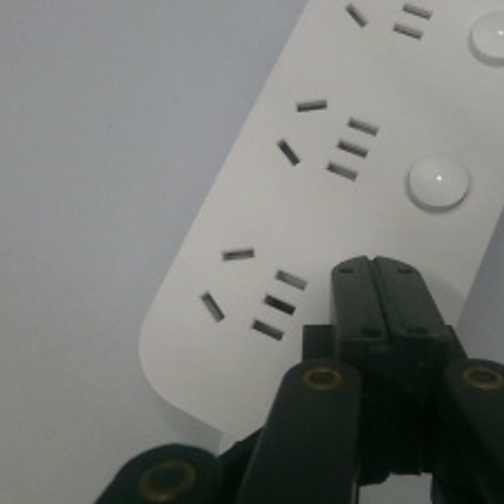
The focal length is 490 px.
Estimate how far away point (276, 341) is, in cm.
11.1
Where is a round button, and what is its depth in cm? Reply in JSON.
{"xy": [500, 32], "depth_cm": 12.2}
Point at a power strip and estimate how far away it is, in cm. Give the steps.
Position in the image: (368, 173)
Endpoints: (243, 132), (481, 256)
Apparent size = √((481 − 243)² + (256 − 132)²) = 268 px
True size ≈ 6.6 cm
Distance from the camera = focal length × true size ÷ apparent size = 490 × 6.6 ÷ 268 = 12.1 cm
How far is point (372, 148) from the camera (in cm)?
11.9
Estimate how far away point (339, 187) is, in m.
0.118
